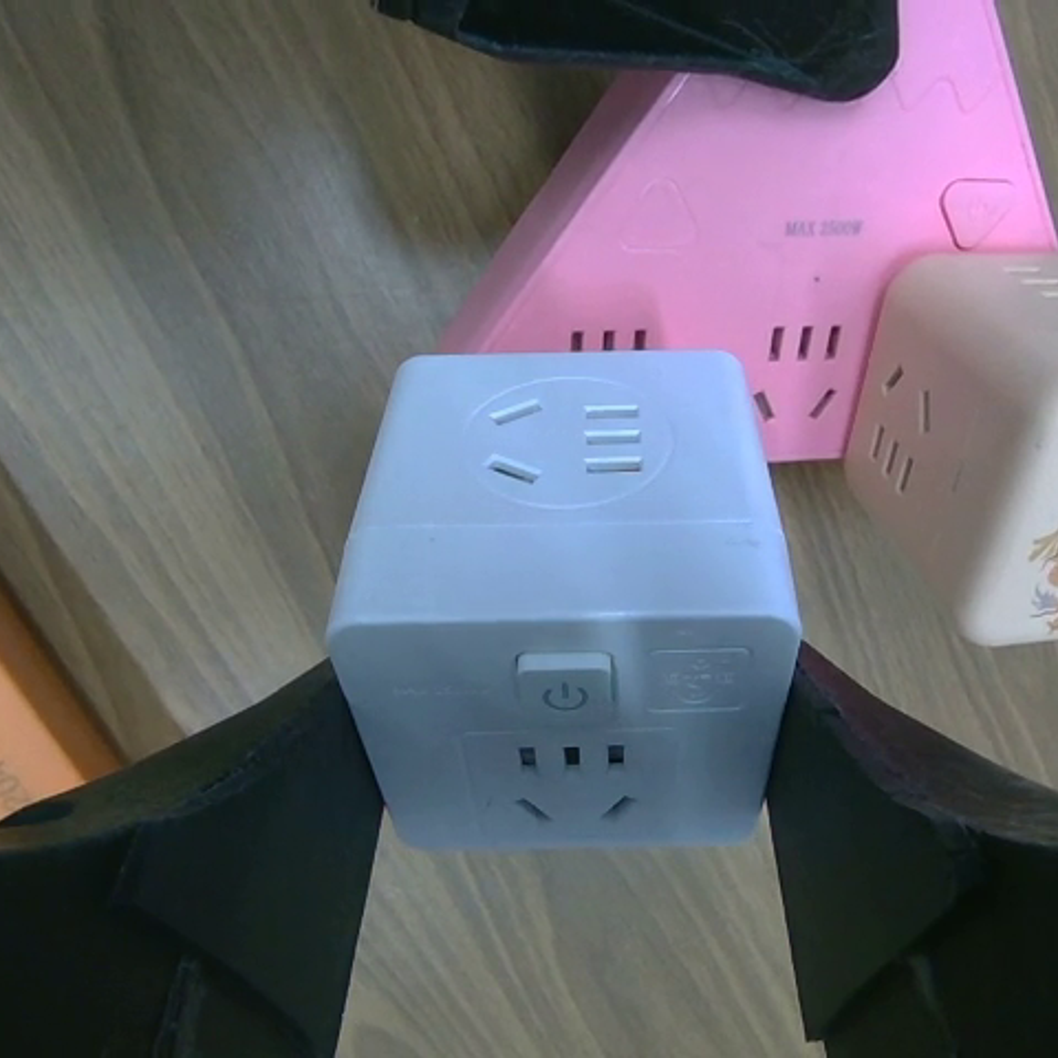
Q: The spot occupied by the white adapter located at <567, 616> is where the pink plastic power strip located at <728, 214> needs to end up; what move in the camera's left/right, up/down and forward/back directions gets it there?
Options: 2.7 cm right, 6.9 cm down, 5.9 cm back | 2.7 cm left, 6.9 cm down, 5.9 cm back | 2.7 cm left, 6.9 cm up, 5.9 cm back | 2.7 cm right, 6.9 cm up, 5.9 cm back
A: 2.7 cm left, 6.9 cm down, 5.9 cm back
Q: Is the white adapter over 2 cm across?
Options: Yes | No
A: Yes
